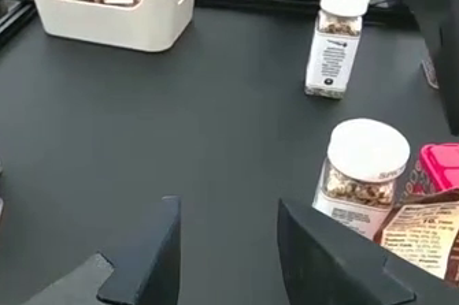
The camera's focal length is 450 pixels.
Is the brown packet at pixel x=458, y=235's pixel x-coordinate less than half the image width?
no
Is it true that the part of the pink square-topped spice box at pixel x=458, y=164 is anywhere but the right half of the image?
no
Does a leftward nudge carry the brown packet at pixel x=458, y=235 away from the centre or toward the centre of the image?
toward the centre
